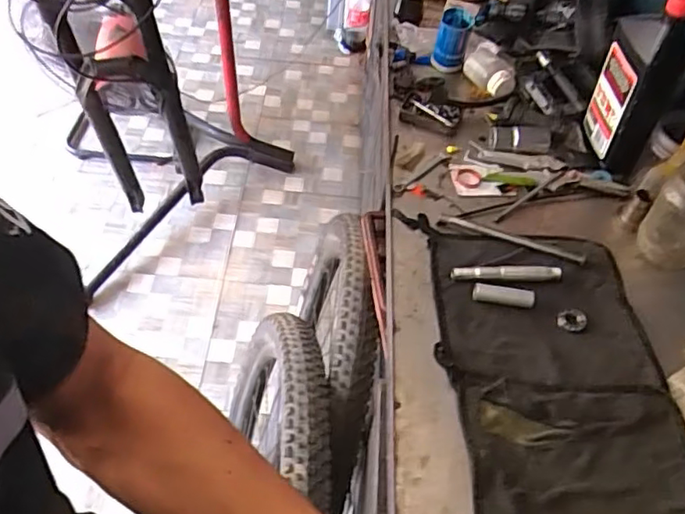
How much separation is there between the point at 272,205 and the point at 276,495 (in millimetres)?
1555

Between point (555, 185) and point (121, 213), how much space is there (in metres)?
1.464

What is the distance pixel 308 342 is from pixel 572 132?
0.487 m

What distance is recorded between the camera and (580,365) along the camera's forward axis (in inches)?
24.43

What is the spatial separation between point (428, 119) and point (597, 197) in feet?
0.840

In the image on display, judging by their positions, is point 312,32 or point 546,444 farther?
point 312,32

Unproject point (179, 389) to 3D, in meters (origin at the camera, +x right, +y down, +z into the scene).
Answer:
(-0.107, 0.086, 0.390)

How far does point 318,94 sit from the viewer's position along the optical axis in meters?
2.219

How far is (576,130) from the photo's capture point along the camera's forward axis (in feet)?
2.748

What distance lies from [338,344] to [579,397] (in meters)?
0.347

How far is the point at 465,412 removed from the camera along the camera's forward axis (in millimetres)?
583

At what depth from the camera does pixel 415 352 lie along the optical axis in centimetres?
62.5

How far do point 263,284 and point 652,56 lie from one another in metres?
1.194

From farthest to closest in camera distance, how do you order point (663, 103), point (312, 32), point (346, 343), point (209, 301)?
point (312, 32)
point (209, 301)
point (346, 343)
point (663, 103)

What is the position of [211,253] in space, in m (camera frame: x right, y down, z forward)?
(-0.385, -0.012, 1.732)

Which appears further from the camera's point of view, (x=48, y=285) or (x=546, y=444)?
(x=546, y=444)

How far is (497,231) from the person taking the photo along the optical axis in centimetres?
73.4

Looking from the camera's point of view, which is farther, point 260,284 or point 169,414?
point 260,284

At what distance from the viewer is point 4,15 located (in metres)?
2.296

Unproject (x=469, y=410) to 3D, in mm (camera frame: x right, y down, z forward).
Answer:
(125, 150, 585)

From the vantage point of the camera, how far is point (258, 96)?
216.7 centimetres

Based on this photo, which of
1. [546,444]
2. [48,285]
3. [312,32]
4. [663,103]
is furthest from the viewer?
[312,32]

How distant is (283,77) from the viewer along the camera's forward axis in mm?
2250
